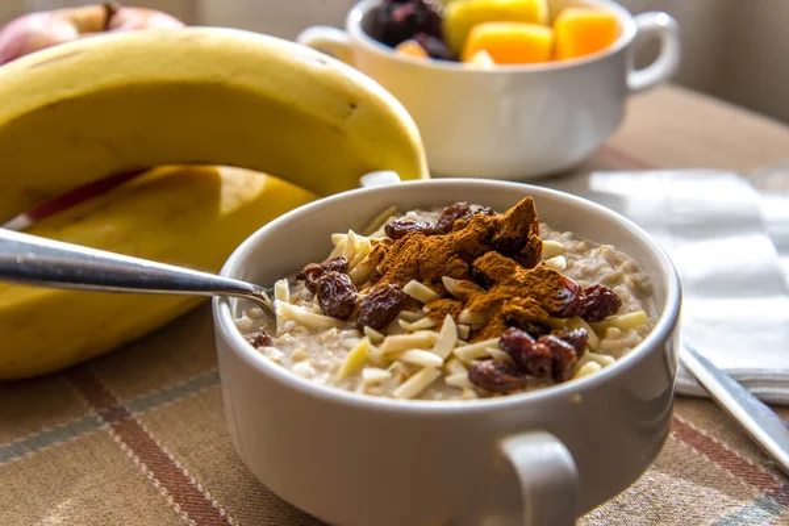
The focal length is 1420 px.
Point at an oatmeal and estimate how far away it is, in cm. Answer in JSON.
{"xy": [454, 308], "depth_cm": 37.5}
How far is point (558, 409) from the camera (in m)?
0.335
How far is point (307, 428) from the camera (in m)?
0.343
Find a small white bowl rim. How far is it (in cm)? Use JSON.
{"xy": [449, 404], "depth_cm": 33.3}
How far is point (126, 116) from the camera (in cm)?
47.8
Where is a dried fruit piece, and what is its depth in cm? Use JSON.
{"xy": [382, 307], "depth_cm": 37.6}
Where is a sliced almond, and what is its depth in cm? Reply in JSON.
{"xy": [307, 317], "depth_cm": 38.2}
